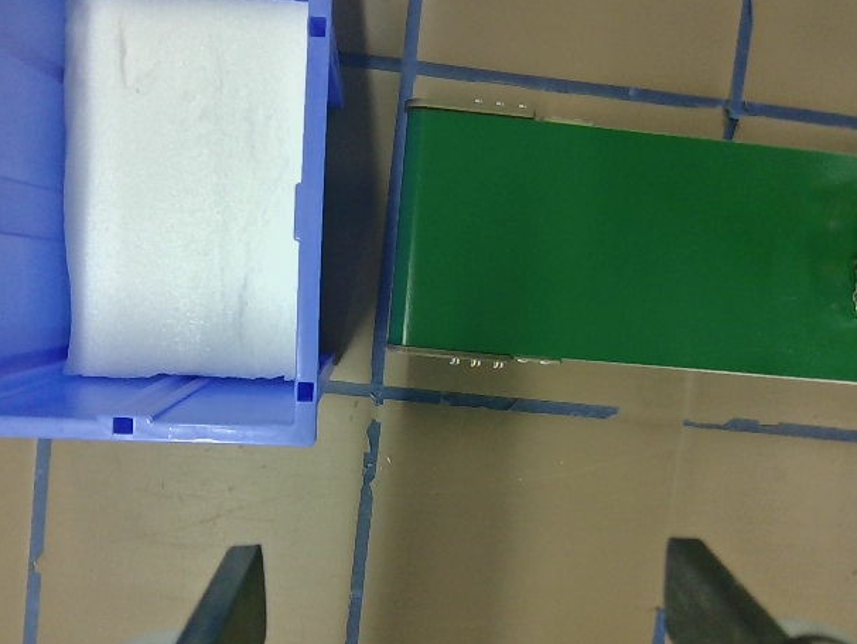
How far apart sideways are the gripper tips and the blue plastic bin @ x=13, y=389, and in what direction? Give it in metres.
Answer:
Left: 0.252 m
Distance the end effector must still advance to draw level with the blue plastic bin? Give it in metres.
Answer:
0.232 m
